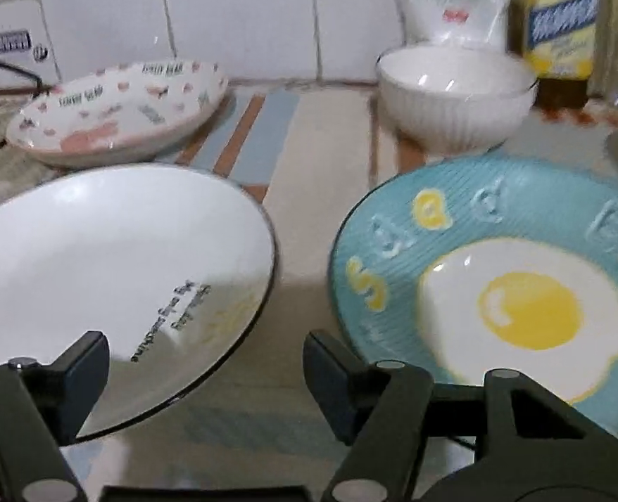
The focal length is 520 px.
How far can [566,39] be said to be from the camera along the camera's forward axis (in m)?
0.394

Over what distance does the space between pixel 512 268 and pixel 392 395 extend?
197 millimetres

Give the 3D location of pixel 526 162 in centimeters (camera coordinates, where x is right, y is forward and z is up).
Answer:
(13.4, 29.6, 5.1)

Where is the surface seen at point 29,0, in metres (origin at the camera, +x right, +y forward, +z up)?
(-0.305, 0.481, 0.287)

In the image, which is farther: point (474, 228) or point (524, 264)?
point (474, 228)

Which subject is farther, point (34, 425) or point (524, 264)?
point (524, 264)

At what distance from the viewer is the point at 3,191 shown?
1.201 ft

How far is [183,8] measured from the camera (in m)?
0.482

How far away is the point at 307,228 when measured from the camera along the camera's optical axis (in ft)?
1.013

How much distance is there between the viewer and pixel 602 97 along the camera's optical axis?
0.443 m

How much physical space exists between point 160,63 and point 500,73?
326 mm

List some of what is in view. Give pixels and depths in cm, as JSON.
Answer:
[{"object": "egg plate", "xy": [528, 292], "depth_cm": 24.8}]

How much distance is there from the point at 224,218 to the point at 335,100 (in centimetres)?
24.3

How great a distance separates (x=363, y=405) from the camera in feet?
0.333

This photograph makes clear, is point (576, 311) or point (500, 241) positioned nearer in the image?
point (576, 311)

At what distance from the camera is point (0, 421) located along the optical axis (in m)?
0.068

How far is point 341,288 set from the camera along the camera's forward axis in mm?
221

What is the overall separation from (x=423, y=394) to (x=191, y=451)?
5.30 inches
